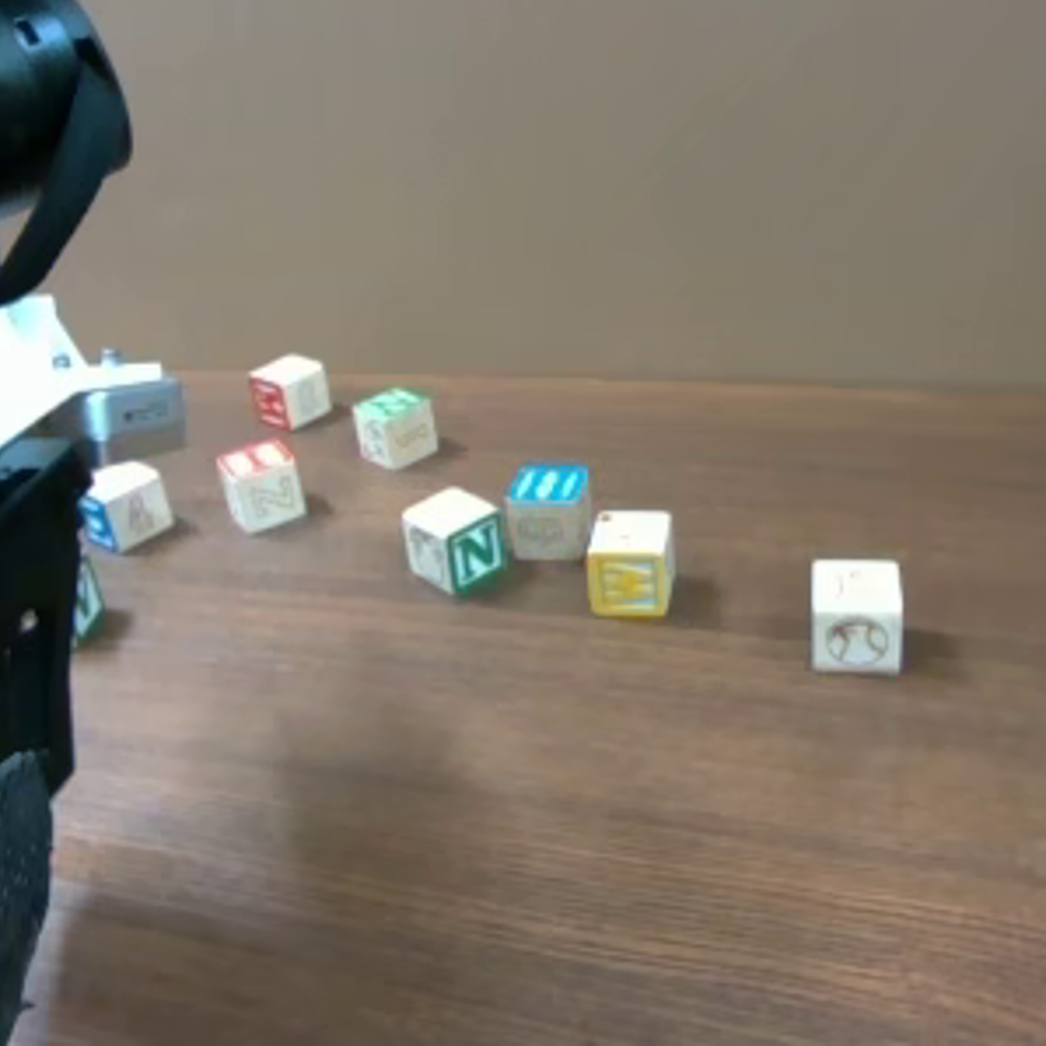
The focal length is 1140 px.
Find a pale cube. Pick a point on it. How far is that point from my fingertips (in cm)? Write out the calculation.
Where the fingertips would meet: at (595, 829), depth ≈ 9.5 cm
Pale cube: at (855, 585), depth ≈ 39.8 cm
Ahead = object depth - fingertip depth = 39.8 - 9.5 = 30.3 cm
Right of the fingertips ≈ 9.0 cm
Down from the fingertips ≈ 2.6 cm
Distance = √(ahead² + right² + down²) = √(30.3² + 9.0² + 2.6²) = 31.7 cm
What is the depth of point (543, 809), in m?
0.354
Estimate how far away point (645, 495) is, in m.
0.533
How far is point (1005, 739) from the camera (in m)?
0.365
